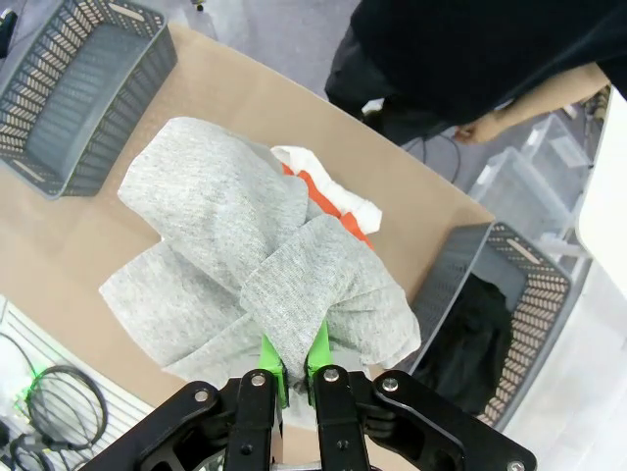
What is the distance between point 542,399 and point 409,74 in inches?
69.11

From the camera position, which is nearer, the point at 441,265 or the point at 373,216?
the point at 373,216

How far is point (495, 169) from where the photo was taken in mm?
1397

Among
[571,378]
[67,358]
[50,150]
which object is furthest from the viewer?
[571,378]

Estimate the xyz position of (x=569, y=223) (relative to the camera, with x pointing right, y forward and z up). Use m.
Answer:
(1.312, 1.499, 0.110)

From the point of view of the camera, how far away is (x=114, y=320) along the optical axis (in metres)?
0.524

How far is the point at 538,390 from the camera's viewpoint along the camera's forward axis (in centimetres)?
153.3

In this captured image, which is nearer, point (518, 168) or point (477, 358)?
point (477, 358)

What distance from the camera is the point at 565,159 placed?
5.193 ft

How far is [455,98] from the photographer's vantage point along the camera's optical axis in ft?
1.859

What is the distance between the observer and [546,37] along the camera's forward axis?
0.324 meters

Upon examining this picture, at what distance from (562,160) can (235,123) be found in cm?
185.1

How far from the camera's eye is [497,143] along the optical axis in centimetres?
152.8

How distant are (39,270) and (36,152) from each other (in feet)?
0.689

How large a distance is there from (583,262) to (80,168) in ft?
7.472

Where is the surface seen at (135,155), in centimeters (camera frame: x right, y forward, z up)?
(-28.7, 51.5, 14.3)

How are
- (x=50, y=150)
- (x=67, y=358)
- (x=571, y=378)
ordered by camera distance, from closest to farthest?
(x=50, y=150)
(x=67, y=358)
(x=571, y=378)

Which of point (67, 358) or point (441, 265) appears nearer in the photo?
point (441, 265)

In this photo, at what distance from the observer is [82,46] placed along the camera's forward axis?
0.481m

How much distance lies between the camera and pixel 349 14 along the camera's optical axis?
140.1cm

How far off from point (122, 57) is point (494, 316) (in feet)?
2.537

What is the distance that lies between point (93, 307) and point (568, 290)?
807mm

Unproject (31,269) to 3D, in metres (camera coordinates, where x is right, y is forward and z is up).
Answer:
(-0.507, 0.498, -0.044)
